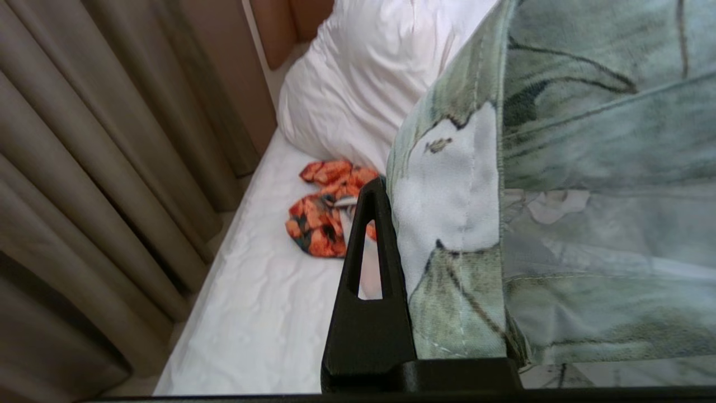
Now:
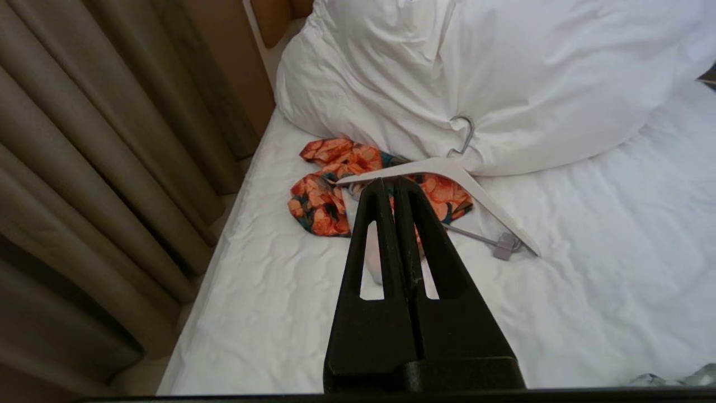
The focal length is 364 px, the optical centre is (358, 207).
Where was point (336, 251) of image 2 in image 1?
[331, 272]
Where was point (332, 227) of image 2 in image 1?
[329, 248]
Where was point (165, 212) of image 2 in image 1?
[163, 228]
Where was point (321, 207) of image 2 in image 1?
[318, 228]
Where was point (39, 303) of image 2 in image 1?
[29, 317]
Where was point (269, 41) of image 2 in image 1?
[273, 63]
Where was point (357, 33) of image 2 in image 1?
[359, 60]
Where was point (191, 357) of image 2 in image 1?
[181, 378]
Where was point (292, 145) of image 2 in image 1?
[292, 165]
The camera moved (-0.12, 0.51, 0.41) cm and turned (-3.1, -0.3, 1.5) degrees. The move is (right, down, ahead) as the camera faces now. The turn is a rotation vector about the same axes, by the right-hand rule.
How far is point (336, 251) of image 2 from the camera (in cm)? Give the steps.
Same point in image 1: (331, 272)
Lens distortion: small
Corrected for the turn = (331, 272) rotated by (3.1, 0.3, -1.5) degrees = (335, 252)
Shift in x = 335 − 336 = -1 px, too small to triangulate
Depth ≈ 74.7 cm
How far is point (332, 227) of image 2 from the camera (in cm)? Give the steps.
Same point in image 1: (329, 248)
Lens distortion: small
Corrected for the turn = (329, 248) rotated by (3.1, 0.3, -1.5) degrees = (332, 229)
Shift in y = 229 − 227 = 2 px, too small to triangulate
Depth ≈ 77.4 cm
